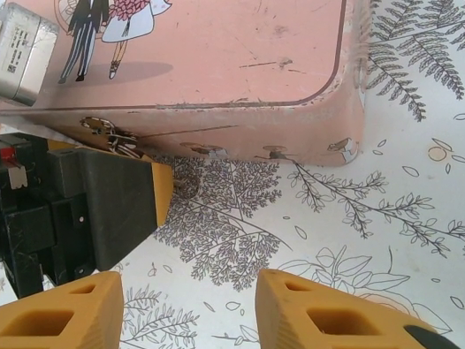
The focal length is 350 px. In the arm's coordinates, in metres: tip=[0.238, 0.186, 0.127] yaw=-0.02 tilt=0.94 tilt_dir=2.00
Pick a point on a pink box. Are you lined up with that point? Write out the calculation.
Pink box: at (236, 48)
Spot straight below the gripper: (297, 288)
Error right in the picture ≈ 0.008 m (measured in the arm's xy plane; from this camera angle, the point appears left of the landing spot)
Error up in the picture ≈ 0.092 m
Picture right, in the arm's axes = (cos(yaw), sin(yaw)) = (cos(-0.02), sin(-0.02)) = (1.000, -0.020)
Picture up, in the arm's axes = (-sin(yaw), cos(yaw)) = (0.020, 1.000)
Move = error right × picture right + error up × picture up = 0.008 × (1.000, -0.020) + 0.092 × (0.020, 1.000) = (0.010, 0.092) m
Target = tip + move = (0.238, 0.186) + (0.010, 0.092) = (0.248, 0.278) m
Distance to move = √(0.010² + 0.092²) = 0.093 m
Lined up (within 0.02 m)? 0.093 ≥ 0.02, so no
